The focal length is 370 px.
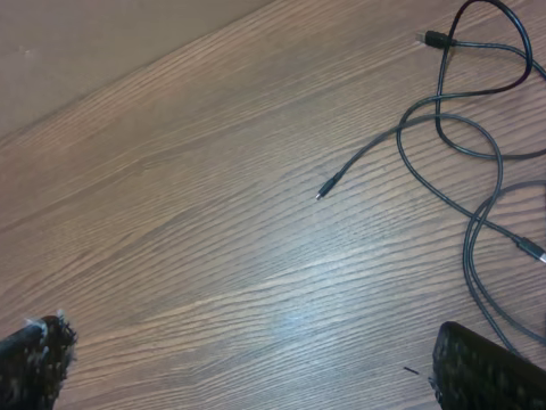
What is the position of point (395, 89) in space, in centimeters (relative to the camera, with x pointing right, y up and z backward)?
(15.0, 14.3, -46.0)

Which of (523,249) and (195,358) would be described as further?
(195,358)

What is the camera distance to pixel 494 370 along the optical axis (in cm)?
7.4

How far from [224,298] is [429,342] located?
23.2cm

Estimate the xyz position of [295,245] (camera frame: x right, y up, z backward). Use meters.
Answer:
(0.026, -0.048, -0.446)

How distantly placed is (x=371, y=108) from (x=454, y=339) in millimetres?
410

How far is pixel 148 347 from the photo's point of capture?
18.21 inches

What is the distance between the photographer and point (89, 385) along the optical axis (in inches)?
18.56

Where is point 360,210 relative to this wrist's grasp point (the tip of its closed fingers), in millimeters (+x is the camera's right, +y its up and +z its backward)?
(105, 28, -341)

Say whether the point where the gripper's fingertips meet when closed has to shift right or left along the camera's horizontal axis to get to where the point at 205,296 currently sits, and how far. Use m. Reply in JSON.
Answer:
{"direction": "left", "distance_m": 0.081}

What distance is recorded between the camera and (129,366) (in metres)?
0.46

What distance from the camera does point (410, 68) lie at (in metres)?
0.46

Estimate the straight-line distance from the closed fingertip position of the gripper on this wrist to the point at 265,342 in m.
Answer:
0.36

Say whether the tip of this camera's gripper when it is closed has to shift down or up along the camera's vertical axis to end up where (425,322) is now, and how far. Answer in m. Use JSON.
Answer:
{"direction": "down", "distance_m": 0.089}

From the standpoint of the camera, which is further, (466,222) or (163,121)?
(163,121)

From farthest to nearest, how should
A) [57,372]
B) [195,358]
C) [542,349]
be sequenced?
[195,358] > [542,349] > [57,372]

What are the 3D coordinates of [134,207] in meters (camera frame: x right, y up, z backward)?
(-0.197, -0.004, -0.516)

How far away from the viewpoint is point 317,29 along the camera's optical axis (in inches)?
19.97

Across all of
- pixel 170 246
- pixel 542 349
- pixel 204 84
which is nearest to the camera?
pixel 542 349

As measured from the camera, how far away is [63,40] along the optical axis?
490mm

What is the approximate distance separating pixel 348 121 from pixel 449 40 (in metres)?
0.15

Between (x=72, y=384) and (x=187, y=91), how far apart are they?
0.43 m

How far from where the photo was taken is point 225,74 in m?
0.53

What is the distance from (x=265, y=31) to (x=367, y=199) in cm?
28.8

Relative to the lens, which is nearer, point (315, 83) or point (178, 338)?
point (178, 338)

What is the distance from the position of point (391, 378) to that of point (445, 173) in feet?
0.75

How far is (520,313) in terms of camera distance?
1.224 ft
